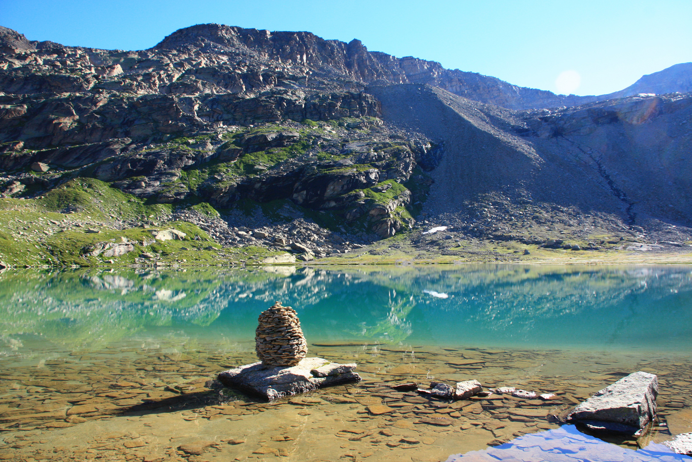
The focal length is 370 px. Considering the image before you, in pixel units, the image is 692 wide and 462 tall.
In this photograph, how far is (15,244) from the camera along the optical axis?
65.0 m

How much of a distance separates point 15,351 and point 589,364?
937 inches

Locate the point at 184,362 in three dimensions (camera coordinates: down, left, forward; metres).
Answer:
(5.35, 6.59, 15.02)

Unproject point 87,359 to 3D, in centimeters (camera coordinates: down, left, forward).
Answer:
(527, 1057, 1504)

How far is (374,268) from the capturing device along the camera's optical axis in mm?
73062

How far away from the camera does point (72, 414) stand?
30.8 ft

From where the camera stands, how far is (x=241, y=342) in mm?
18641

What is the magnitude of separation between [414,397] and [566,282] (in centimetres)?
4462

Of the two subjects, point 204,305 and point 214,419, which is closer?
point 214,419

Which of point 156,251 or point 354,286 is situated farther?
point 156,251

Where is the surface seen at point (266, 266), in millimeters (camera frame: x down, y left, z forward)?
(7534, 17032, 78562)

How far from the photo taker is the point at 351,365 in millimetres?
12695

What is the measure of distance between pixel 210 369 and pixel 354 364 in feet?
18.3

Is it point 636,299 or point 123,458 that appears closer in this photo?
point 123,458

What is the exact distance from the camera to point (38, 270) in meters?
60.1

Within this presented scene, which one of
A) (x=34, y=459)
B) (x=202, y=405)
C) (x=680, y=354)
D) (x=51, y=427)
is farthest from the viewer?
(x=680, y=354)

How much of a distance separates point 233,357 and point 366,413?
8236mm

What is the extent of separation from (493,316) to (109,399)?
23.8 metres

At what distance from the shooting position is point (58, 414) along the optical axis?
9367mm

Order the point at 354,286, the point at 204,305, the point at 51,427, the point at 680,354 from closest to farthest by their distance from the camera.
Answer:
the point at 51,427 < the point at 680,354 < the point at 204,305 < the point at 354,286

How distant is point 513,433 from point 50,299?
3870 centimetres

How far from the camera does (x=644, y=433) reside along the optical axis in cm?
800

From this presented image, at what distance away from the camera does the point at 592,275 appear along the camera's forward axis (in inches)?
2169
